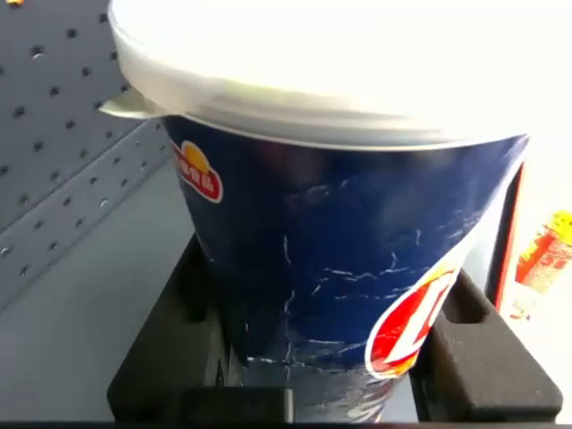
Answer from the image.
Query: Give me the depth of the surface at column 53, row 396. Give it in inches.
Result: I'd estimate 9 in.
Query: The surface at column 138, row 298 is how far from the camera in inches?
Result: Roughly 10 in.
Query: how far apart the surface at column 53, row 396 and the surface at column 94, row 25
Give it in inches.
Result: Just about 9 in.
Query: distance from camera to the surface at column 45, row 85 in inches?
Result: It's about 9 in away.
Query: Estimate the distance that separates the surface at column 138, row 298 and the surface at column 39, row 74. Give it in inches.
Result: approx 6 in
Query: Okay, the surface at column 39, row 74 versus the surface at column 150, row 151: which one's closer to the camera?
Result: Pretty sure it's the surface at column 39, row 74.
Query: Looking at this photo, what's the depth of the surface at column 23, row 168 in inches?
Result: Approximately 9 in.
